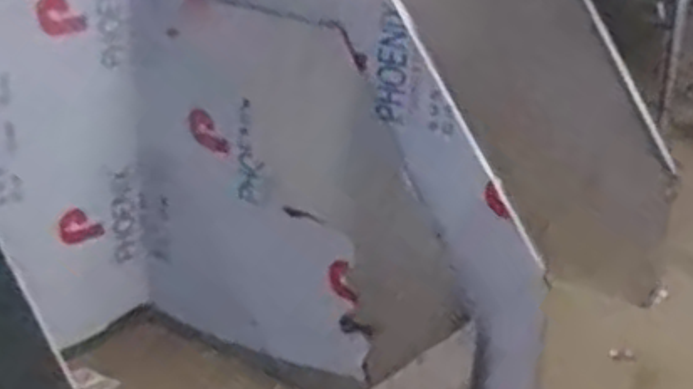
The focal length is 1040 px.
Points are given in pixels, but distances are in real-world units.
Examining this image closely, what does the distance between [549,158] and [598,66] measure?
0.20 m

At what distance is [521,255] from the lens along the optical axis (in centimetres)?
156.6

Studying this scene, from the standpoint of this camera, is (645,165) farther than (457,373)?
Yes

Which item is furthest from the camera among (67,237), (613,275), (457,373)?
(613,275)

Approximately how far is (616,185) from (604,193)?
0.03 metres

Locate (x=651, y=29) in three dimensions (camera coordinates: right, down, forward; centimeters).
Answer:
(74.0, -40.0, 251.7)

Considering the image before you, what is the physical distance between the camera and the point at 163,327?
1.82m

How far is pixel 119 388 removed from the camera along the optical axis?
1749 mm

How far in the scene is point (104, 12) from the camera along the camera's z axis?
179.7cm

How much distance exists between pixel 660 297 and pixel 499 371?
59.4 cm

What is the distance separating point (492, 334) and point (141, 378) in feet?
1.93

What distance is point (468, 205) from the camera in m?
1.57

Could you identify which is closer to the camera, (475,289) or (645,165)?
(475,289)

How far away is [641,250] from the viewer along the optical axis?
2048mm

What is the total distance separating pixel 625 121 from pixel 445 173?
2.071ft

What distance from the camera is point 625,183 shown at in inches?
80.75

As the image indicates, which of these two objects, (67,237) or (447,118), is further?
(67,237)

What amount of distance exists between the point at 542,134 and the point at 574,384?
21.79 inches

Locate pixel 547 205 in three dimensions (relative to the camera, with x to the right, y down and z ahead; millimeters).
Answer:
(403, 21, 2067)

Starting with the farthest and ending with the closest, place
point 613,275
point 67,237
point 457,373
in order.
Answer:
point 613,275 → point 67,237 → point 457,373

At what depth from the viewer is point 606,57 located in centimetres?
205.8

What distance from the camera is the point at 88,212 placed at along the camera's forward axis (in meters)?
1.84

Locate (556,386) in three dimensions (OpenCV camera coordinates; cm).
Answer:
(36.2, 33.1, 175.9)
